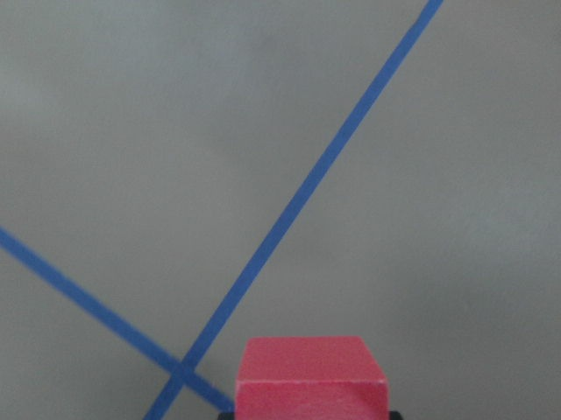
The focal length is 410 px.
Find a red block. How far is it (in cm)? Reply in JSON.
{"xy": [293, 378], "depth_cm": 13.8}
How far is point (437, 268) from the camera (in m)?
0.281
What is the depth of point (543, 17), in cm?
32.3
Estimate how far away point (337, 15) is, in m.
0.314
